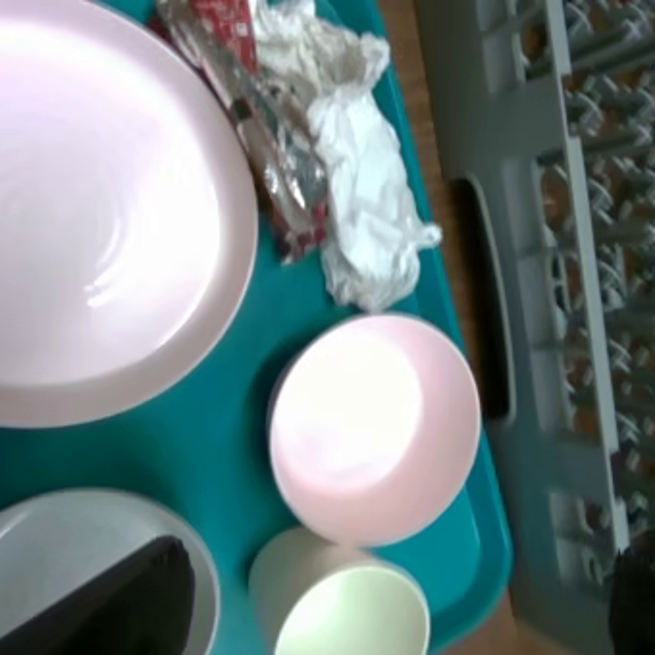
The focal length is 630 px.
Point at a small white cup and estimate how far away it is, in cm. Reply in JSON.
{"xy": [353, 644], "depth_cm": 32.8}
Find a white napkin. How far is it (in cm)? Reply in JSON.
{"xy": [328, 60], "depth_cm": 31.5}
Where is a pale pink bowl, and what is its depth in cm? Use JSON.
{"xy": [374, 417], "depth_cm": 36.9}
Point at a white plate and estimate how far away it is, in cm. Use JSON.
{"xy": [24, 203], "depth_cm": 27.6}
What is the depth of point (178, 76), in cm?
28.7
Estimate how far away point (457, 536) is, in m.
0.409
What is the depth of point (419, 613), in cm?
30.2
